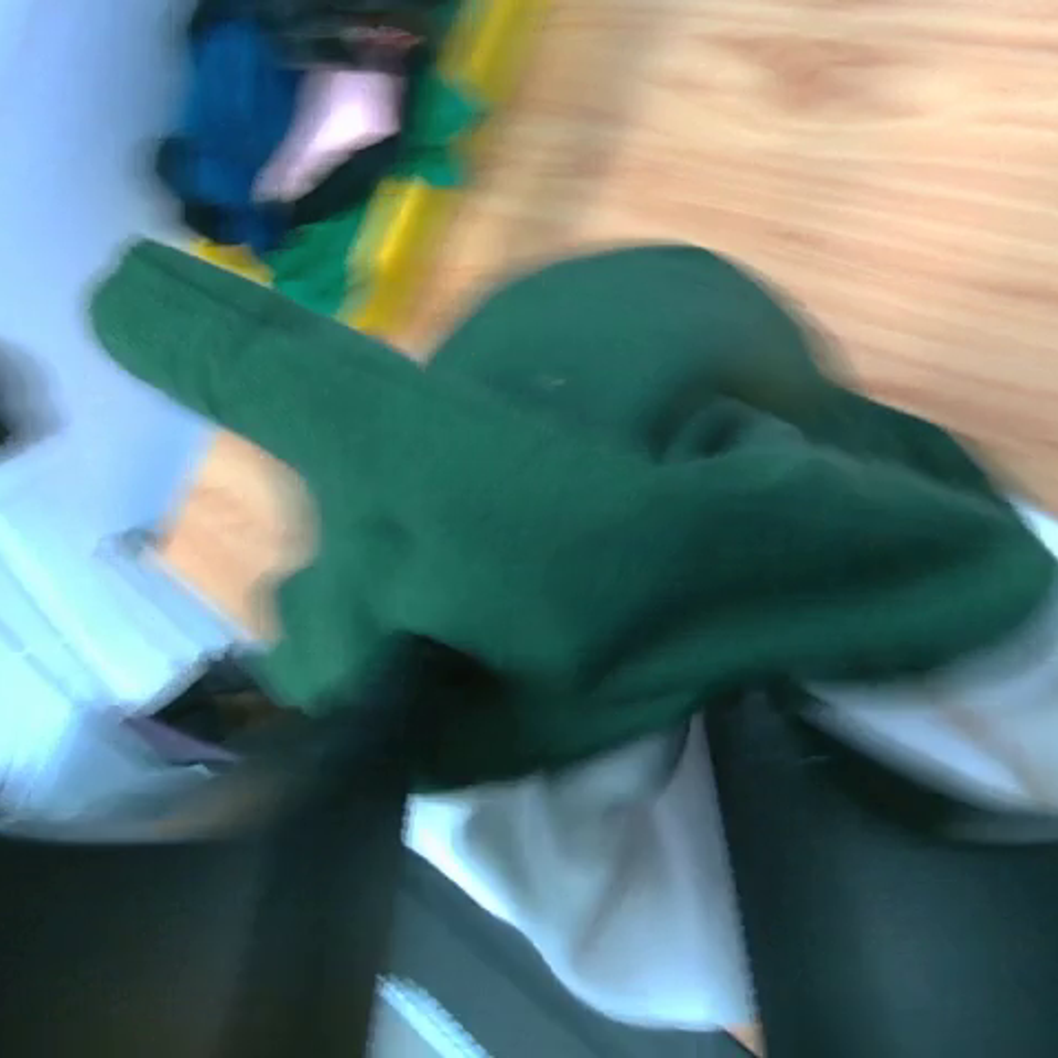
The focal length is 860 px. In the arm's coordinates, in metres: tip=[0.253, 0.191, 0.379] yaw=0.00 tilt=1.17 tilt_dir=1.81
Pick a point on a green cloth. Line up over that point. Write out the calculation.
Green cloth: pixel (629, 497)
Where the gripper would land: (561, 642)
Offset right in the image: about 0.029 m
Offset up in the image: about 0.014 m
Image right, in the arm's axes = (cos(yaw), sin(yaw)) = (cos(0.00), sin(0.00)) = (1.000, 0.000)
Image up, in the arm's axes = (-sin(yaw), cos(yaw)) = (0.000, 1.000)
Move = offset right * image right + offset up * image up = 0.029 * (1.000, 0.000) + 0.014 * (0.000, 1.000) = (0.029, 0.014) m
Target = tip + move = (0.253, 0.191) + (0.029, 0.014) = (0.282, 0.205) m
Distance to move = sqrt(0.029^2 + 0.014^2) = 0.032 m
Already lined up (within 0.02 m)? 0.032 >= 0.02, so no
